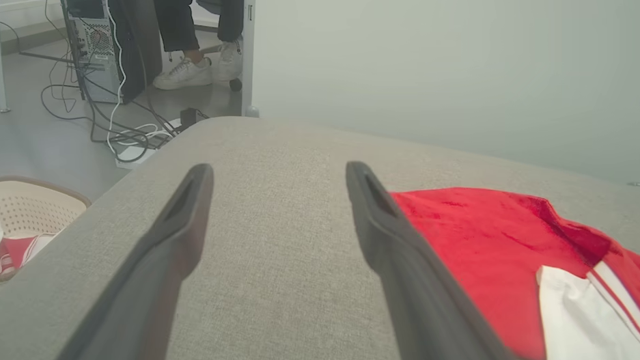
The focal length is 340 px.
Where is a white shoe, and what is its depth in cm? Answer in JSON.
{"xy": [187, 76], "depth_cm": 177.2}
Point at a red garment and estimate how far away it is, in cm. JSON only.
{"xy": [496, 233], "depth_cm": 31.7}
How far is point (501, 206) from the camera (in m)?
0.337
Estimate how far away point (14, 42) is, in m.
2.094
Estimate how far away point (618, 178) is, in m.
0.747
